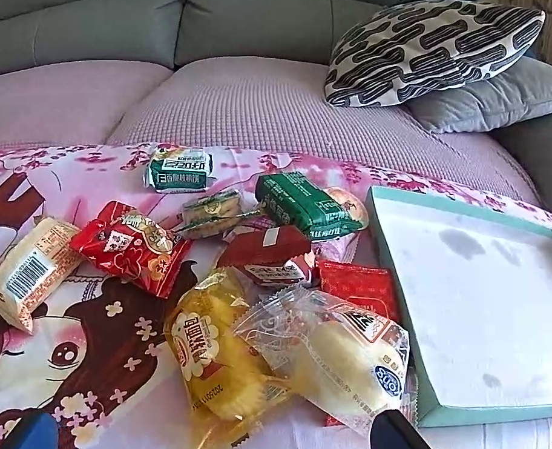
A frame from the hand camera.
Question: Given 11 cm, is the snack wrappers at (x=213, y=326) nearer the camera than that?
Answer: no

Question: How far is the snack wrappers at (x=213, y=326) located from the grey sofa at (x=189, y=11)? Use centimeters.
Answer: The distance is about 99.0 cm.

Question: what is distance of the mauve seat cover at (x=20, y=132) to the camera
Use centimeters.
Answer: Roughly 51.5 cm.

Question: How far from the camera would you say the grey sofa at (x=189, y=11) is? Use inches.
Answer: Estimated at 35.5 in.

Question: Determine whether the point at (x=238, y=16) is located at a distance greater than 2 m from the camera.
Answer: no

